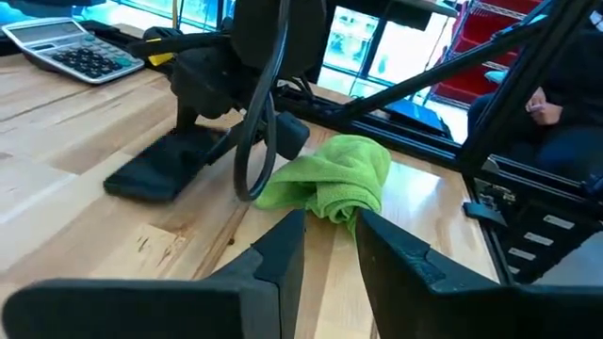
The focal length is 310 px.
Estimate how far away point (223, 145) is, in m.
0.335
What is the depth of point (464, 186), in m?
0.504
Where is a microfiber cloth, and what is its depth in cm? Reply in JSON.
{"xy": [330, 183], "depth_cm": 31.7}
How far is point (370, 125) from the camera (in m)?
0.564
